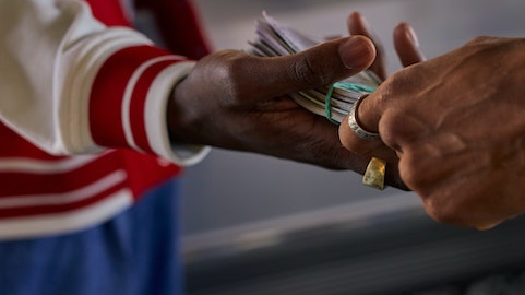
### Need depth of the point at (157, 262) from the camera.
(a) 15.7 inches
(b) 40.4 inches
(c) 25.2 inches
(d) 9.8 inches
(b) 40.4 inches

### Looking at this photo, what's the depth of the paper money at (311, 98)?
(a) 18.6 inches
(b) 30.2 inches
(b) 30.2 inches

### How much distance separates the camera from the point at (62, 203)?
(a) 17.9 inches
(b) 33.8 inches
(b) 33.8 inches

### How far away does the point at (260, 141) sit from the point where this was shot?
(a) 9.7 inches
(b) 31.1 inches
(c) 17.3 inches
(d) 55.7 inches
(b) 31.1 inches

### I'd like the distance from the camera to the point at (156, 254).
(a) 40.4 inches
(b) 58.5 inches
(a) 40.4 inches

